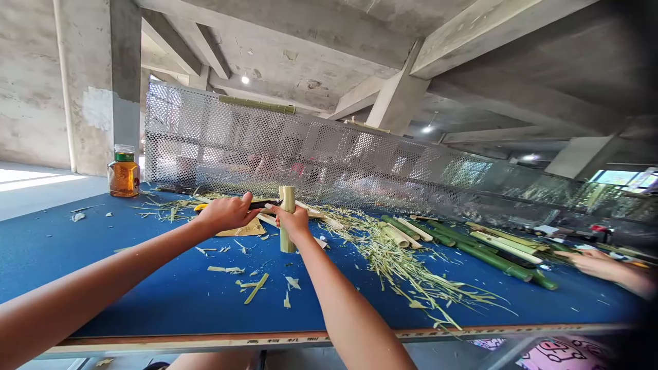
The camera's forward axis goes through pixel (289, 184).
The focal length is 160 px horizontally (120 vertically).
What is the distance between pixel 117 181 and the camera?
502mm

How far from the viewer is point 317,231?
527 millimetres

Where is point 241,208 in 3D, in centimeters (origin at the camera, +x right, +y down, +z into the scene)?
(-9.2, 6.1, 31.4)

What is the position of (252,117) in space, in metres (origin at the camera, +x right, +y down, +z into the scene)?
(-0.146, -0.356, 0.652)

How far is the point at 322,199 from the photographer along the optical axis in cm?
93.6

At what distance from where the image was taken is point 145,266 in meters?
0.215

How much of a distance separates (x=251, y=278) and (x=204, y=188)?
567mm

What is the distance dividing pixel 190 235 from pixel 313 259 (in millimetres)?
207

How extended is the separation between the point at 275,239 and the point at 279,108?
2.038ft

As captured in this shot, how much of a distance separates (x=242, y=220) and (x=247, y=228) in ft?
0.512

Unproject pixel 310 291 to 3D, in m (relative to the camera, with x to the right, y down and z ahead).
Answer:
(0.037, 0.246, 0.283)

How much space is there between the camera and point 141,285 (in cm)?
24.3

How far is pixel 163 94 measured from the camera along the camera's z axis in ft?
1.927

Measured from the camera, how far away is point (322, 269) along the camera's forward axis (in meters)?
0.264

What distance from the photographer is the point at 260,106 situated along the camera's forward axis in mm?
622

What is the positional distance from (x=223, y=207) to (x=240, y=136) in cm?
50.1

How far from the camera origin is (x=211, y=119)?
637 mm
